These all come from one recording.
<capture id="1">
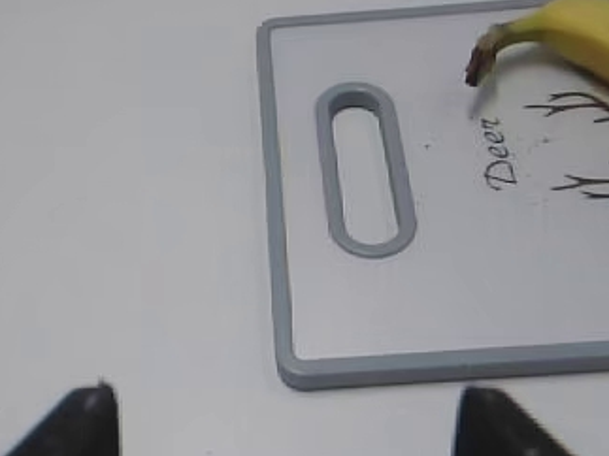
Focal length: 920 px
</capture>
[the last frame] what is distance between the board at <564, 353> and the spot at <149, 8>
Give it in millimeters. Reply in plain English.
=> Looks like 305 millimetres.
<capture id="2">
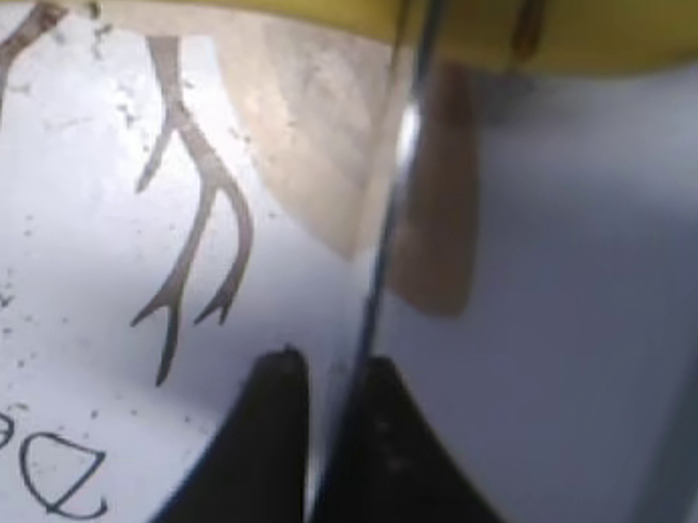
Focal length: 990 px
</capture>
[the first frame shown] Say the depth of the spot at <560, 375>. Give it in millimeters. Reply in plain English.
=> Looks like 377 millimetres.
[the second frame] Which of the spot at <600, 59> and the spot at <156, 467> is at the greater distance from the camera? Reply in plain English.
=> That's the spot at <156, 467>.
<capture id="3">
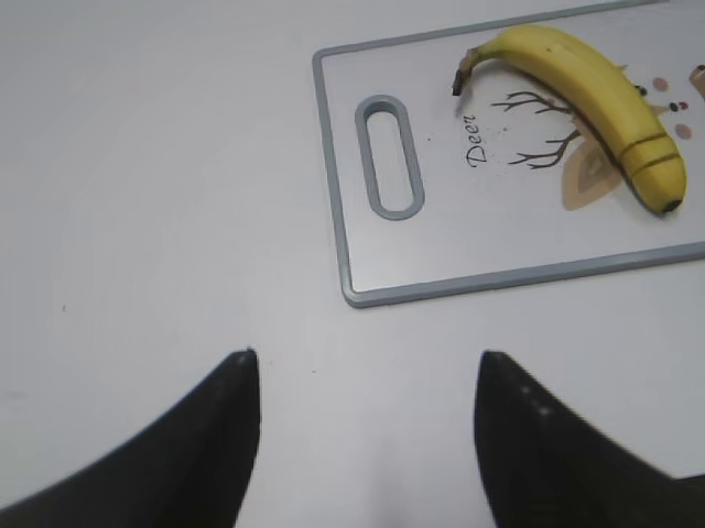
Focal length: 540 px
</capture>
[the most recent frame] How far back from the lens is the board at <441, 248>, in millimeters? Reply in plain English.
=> It's about 365 millimetres away.
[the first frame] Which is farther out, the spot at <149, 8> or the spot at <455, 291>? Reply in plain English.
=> The spot at <149, 8>.
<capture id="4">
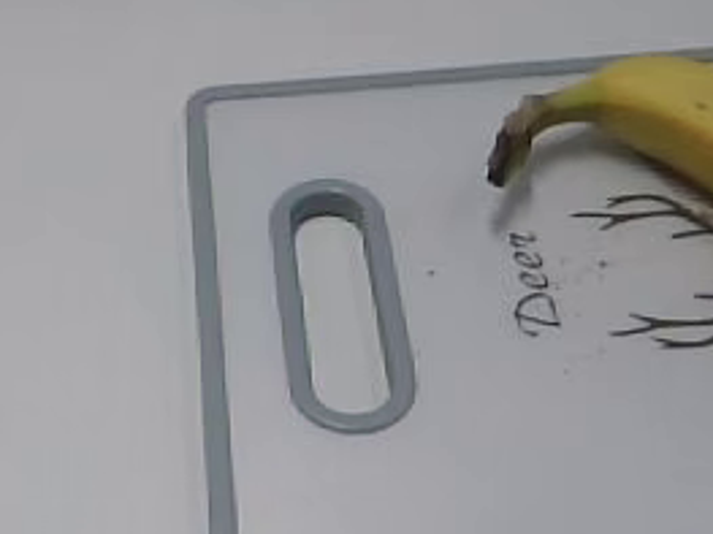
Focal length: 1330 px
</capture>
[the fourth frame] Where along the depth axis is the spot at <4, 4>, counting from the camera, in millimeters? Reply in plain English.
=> 564 millimetres, roughly.
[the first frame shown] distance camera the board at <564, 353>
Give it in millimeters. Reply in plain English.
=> About 375 millimetres from the camera.
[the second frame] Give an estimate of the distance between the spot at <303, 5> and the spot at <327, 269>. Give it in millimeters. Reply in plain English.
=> ~50 millimetres
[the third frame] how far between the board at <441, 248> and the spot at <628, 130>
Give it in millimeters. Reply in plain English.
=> They're about 143 millimetres apart.
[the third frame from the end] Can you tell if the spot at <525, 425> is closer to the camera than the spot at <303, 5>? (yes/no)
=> no
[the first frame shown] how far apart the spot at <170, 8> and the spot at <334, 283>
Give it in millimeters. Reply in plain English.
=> 219 millimetres
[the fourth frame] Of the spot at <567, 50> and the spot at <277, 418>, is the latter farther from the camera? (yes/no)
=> no
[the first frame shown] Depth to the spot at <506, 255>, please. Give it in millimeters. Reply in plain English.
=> I'd estimate 406 millimetres.
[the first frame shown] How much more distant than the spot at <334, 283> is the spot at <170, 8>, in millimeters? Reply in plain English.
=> The gap is 131 millimetres.
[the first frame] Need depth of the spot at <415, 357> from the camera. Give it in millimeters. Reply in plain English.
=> The spot at <415, 357> sits about 376 millimetres away.
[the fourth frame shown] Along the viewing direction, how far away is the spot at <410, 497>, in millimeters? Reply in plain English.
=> Around 390 millimetres.
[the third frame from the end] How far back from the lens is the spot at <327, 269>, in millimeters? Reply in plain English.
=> I'd say 163 millimetres.
